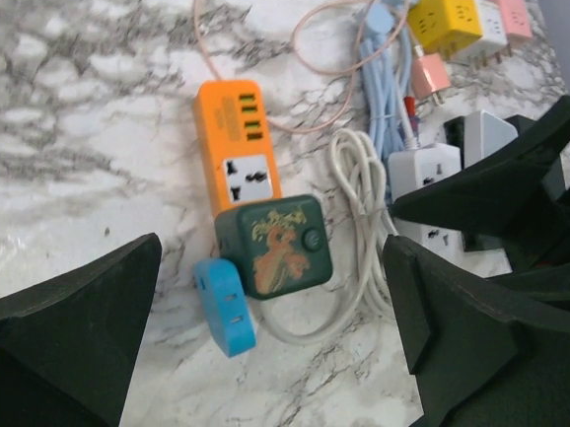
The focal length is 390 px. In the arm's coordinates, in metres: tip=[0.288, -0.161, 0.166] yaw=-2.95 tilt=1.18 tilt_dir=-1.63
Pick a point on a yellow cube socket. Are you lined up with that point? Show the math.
Yellow cube socket: pixel (443, 22)
Spot straight below the gripper: (199, 259)
Error right in the image ≈ 0.265 m
Error up in the image ≈ 0.272 m
Image right, in the arm's axes = (cos(yaw), sin(yaw)) = (cos(-2.95), sin(-2.95)) = (-0.982, -0.190)
Image up, in the arm's axes = (-sin(yaw), cos(yaw)) = (0.190, -0.982)
Move = error right × image right + error up × image up = 0.265 × (-0.982, -0.190) + 0.272 × (0.190, -0.982) = (-0.209, -0.317) m
Goal = tip + move = (0.288, -0.161) + (-0.209, -0.317) = (0.079, -0.478) m
Length of the move = √((-0.209)² + (-0.317)²) = 0.380 m
Lined up (within 0.02 m)? 0.380 ≥ 0.02, so no
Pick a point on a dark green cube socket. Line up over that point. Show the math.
Dark green cube socket: pixel (274, 240)
Spot straight below the gripper: (199, 259)
Error right in the image ≈ 0.035 m
Error up in the image ≈ 0.011 m
Image right, in the arm's axes = (cos(yaw), sin(yaw)) = (cos(-2.95), sin(-2.95)) = (-0.982, -0.190)
Image up, in the arm's axes = (-sin(yaw), cos(yaw)) = (0.190, -0.982)
Move = error right × image right + error up × image up = 0.035 × (-0.982, -0.190) + 0.011 × (0.190, -0.982) = (-0.032, -0.017) m
Goal = tip + move = (0.288, -0.161) + (-0.032, -0.017) = (0.256, -0.178) m
Length of the move = √((-0.032)² + (-0.017)²) = 0.036 m
Lined up to begin with (within 0.02 m)? 0.036 ≥ 0.02, so no
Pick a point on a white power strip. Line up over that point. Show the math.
White power strip: pixel (414, 170)
Spot straight below the gripper: (199, 259)
Error right in the image ≈ 0.195 m
Error up in the image ≈ 0.087 m
Image right, in the arm's axes = (cos(yaw), sin(yaw)) = (cos(-2.95), sin(-2.95)) = (-0.982, -0.190)
Image up, in the arm's axes = (-sin(yaw), cos(yaw)) = (0.190, -0.982)
Move = error right × image right + error up × image up = 0.195 × (-0.982, -0.190) + 0.087 × (0.190, -0.982) = (-0.175, -0.122) m
Goal = tip + move = (0.288, -0.161) + (-0.175, -0.122) = (0.113, -0.283) m
Length of the move = √((-0.175)² + (-0.122)²) = 0.213 m
Lined up to begin with (within 0.02 m)? 0.213 ≥ 0.02, so no
